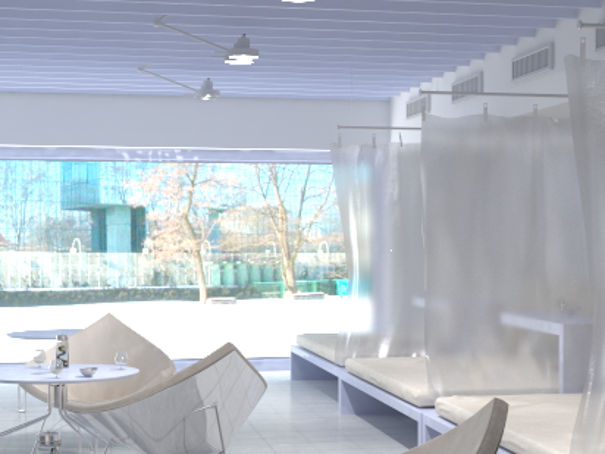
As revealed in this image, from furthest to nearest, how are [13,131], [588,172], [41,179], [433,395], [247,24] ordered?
[41,179]
[13,131]
[247,24]
[433,395]
[588,172]

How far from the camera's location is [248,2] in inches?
278

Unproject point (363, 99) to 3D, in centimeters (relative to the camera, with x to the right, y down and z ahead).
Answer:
(55, -115, 1181)

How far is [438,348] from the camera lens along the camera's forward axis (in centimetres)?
678

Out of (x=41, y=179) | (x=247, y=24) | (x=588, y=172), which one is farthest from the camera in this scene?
(x=41, y=179)

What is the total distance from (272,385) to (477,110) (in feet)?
9.71

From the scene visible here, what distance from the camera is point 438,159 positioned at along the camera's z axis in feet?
22.2

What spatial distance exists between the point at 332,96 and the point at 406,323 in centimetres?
335

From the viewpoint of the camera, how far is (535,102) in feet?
26.4

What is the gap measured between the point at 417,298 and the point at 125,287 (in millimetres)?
4925

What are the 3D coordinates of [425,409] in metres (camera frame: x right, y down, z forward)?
(0.66, 0.97, 6.90)

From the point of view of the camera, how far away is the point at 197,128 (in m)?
11.6

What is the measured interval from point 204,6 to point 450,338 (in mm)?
2311

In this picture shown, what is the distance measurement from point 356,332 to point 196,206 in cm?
476

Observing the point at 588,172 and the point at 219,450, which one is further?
the point at 219,450

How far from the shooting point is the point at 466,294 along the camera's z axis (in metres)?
6.81

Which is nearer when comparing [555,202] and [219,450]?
[219,450]

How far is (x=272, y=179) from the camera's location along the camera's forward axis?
13496 millimetres

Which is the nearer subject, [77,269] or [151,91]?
[151,91]

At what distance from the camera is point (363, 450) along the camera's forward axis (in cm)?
739

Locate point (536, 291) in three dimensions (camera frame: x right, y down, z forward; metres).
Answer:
(1.25, 0.34, 6.89)

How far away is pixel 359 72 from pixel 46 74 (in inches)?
96.1

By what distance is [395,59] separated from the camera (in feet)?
30.7
